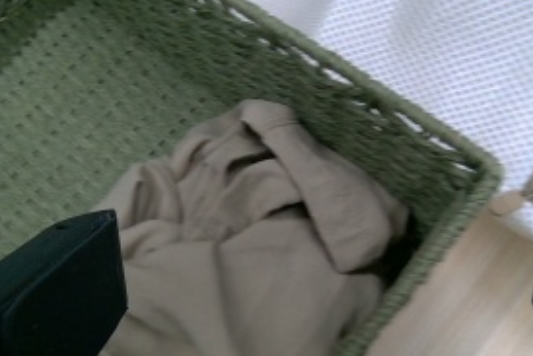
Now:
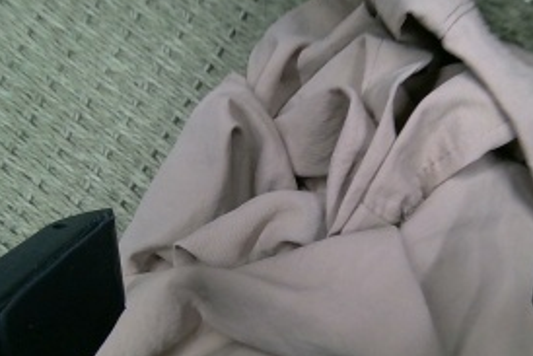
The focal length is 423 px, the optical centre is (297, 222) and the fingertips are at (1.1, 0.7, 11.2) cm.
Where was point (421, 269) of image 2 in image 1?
[228, 269]
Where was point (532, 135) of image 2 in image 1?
[312, 197]
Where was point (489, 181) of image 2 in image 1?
[291, 226]
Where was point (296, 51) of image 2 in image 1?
[201, 144]
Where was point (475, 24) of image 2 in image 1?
[287, 132]
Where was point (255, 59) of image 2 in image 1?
[177, 147]
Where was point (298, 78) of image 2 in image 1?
[200, 161]
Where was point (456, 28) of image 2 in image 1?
[270, 132]
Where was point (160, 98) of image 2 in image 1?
[112, 169]
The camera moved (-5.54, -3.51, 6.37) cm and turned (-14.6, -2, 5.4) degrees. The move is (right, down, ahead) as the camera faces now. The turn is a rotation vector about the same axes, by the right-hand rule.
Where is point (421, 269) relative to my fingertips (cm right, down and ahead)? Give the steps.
Match in image 1: (228, 269)
Lens distortion: small
Without the rotation = (228, 269) rotated by (14.6, 2, -5.4) degrees = (243, 166)
Parallax in x = 243 - 421 = -178 px
Pixels from centre = 243 - 297 = -54 px
Depth = (focal length × move right - pixels from centre × move ahead) / parallax = (423 × (-5.54) - (-54) × 6.37) / (-178) = (-2343.42 - (-343.98)) / (-178) = -1999.44 / (-178) = 11.2 cm
Right of the camera = (x - centre x) × depth / focal length = (421 - 297) × 11.2 / 423 = 3.3 cm
Down from the camera = (y - centre y) × depth / focal length = (269 - 222) × 11.2 / 423 = 1.2 cm
From the fingertips = (right, down, depth) - fingertips = (3.3, 1.2, 11.2) - (1.1, 0.7, 11.2) = (2.2, 0.5, 0.0) cm
Would closing now pinch that exact spot? maybe
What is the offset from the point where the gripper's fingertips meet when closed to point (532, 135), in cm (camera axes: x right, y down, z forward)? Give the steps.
Match in image 1: (312, 197)
Lens distortion: small
Without the rotation = (312, 197) rotated by (14.6, 2, -5.4) degrees = (320, 83)
Parallax in x = 320 - 532 = -212 px
Pixels from centre = 320 - 297 = 23 px
Depth = (focal length × move right - pixels from centre × move ahead) / parallax = (423 × (-5.54) - 23 × 6.37) / (-212) = (-2343.42 - 146.51) / (-212) = -2489.93 / (-212) = 11.7 cm
Right of the camera = (x - centre x) × depth / focal length = (532 - 297) × 11.7 / 423 = 6.5 cm
Down from the camera = (y - centre y) × depth / focal length = (135 - 222) × 11.7 / 423 = -2.4 cm
From the fingertips = (right, down, depth) - fingertips = (6.5, -2.4, 11.7) - (1.1, 0.7, 11.2) = (5.4, -3.1, 0.5) cm
Would closing now pinch that exact spot? no
